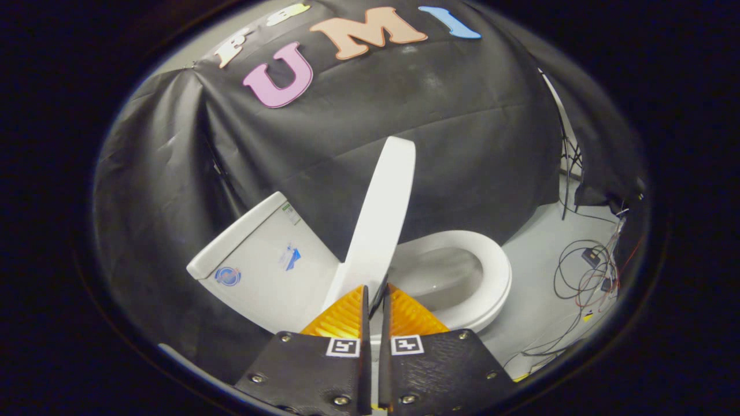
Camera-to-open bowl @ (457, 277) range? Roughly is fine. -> 470 mm.
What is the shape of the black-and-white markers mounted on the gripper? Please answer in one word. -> Square
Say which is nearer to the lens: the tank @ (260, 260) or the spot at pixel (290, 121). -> The tank @ (260, 260).
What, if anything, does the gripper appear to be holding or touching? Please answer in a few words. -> The raised toilet lid or seat
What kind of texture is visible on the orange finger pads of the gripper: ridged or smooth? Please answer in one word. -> Ridged
